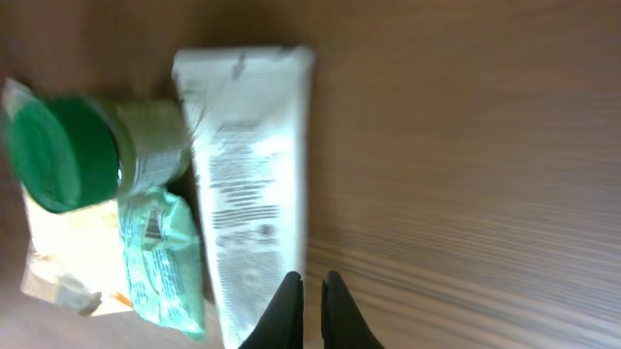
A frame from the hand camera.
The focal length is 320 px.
After mirroring the image horizontally, which of the two has the smaller x coordinate, the packet located at <243, 85> or the bottle located at <98, 149>?
the packet

Where would you grab the teal pouch, its right or left side, to pull it in toward the middle of the image?
right

Rotate this picture by 180°. Which side is the packet located at <243, 85> on relative to the bottle located at <98, 149>, right or left?
left

